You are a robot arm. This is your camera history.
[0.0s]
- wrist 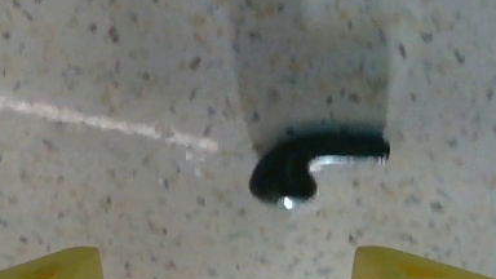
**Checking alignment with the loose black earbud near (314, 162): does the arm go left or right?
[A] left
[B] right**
[B]

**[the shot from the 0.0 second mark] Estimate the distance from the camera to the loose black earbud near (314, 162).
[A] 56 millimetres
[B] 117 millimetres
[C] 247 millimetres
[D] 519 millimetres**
[B]

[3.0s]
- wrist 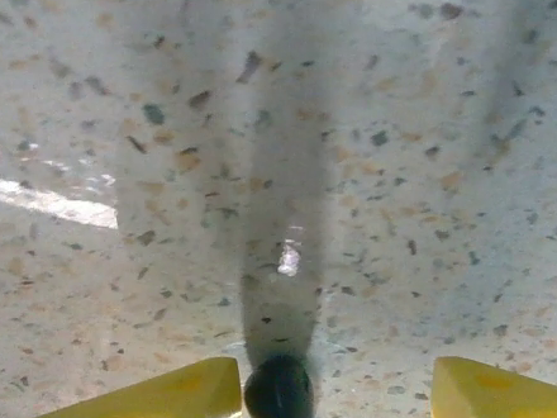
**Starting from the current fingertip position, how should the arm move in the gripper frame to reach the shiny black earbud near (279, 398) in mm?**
left: 10 millimetres / down: 1 millimetre / back: 4 millimetres

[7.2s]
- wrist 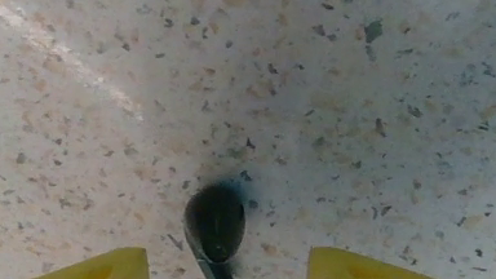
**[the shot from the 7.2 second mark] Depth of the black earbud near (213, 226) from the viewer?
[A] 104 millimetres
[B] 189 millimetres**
[A]

